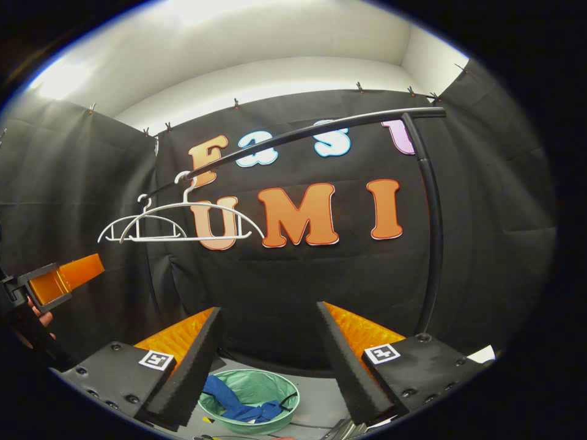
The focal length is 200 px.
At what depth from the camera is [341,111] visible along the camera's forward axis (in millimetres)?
931

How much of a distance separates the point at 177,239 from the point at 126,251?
2.392ft

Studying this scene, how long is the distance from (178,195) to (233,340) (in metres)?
1.22

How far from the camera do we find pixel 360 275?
920 mm

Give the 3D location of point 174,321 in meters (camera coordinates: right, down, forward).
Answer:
(-0.849, 0.862, 1.068)

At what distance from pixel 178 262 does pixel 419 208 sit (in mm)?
1545

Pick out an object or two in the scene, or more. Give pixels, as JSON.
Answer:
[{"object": "blue garment", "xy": [237, 404]}]

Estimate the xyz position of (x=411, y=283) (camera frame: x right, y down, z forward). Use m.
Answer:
(0.644, 0.368, 0.861)

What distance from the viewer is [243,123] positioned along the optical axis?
1.05m

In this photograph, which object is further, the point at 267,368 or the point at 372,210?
the point at 267,368

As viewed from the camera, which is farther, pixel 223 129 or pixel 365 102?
pixel 223 129

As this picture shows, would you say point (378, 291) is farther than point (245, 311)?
No

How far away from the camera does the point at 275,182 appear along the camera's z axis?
39.00 inches

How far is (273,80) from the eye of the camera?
1110 millimetres

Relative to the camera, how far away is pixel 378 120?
0.848ft

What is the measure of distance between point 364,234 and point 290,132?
2.431 ft

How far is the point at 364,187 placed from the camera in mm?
896

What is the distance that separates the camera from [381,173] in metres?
0.88
